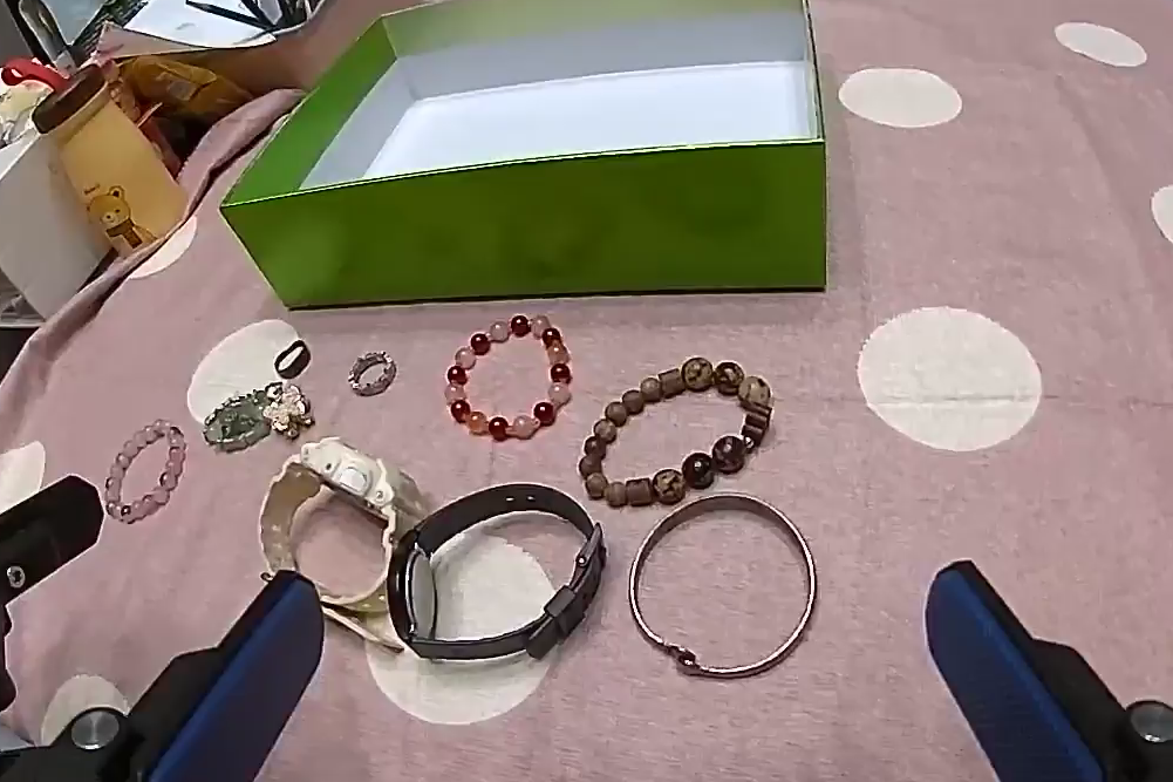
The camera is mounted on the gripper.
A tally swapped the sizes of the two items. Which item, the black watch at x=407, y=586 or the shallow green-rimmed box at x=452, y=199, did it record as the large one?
The black watch

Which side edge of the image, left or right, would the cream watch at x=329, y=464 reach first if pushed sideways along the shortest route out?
Left

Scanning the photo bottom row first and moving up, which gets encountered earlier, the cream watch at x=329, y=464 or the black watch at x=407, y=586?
The black watch

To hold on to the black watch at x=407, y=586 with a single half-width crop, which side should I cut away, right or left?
Right

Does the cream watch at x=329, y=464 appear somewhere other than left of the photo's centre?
No

